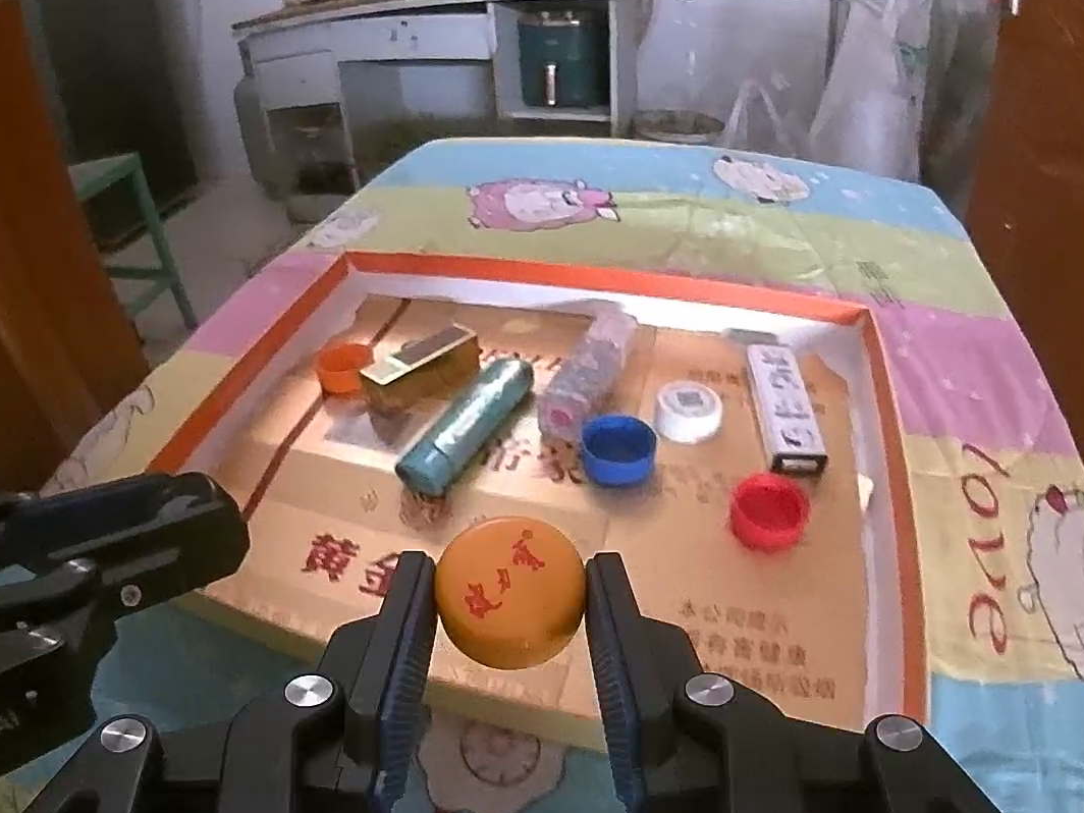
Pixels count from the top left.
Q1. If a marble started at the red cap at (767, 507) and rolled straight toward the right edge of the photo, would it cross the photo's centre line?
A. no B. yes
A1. A. no

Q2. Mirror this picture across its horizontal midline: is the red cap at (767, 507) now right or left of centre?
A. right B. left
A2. A. right

